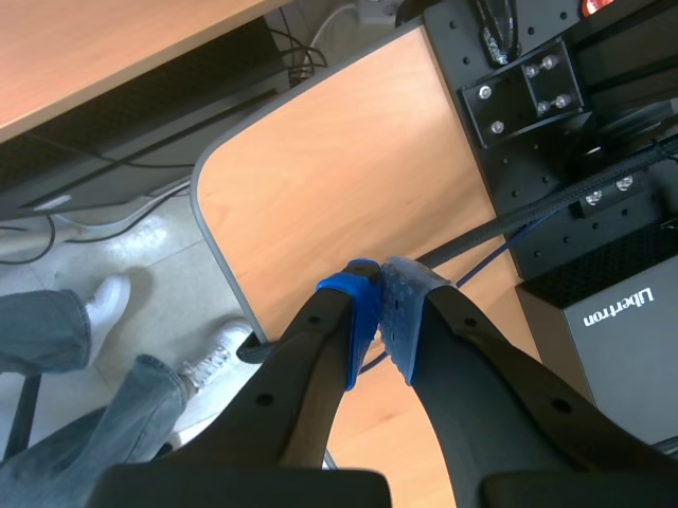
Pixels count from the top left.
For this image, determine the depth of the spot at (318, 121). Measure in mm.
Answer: 349 mm
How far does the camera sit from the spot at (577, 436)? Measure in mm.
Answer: 60 mm
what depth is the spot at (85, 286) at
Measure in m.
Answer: 1.054 m
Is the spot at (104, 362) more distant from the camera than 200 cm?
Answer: No
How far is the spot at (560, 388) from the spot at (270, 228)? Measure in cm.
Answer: 31.3 cm
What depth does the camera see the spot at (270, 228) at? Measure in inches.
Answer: 14.3 in
